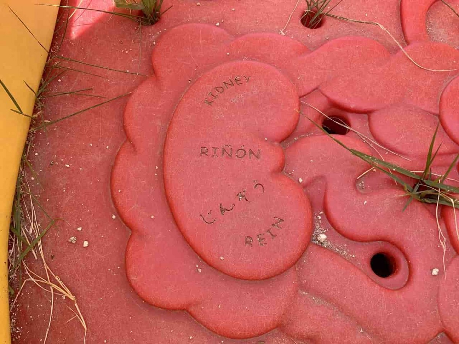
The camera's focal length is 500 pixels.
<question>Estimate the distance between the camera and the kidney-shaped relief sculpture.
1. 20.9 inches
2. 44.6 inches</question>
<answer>1.</answer>
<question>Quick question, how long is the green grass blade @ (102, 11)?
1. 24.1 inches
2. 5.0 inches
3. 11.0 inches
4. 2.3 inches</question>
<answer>2.</answer>
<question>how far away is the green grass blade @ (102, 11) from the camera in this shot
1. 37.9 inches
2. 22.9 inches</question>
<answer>2.</answer>
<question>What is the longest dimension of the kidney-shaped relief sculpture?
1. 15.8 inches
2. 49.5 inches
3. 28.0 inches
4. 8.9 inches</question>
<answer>4.</answer>
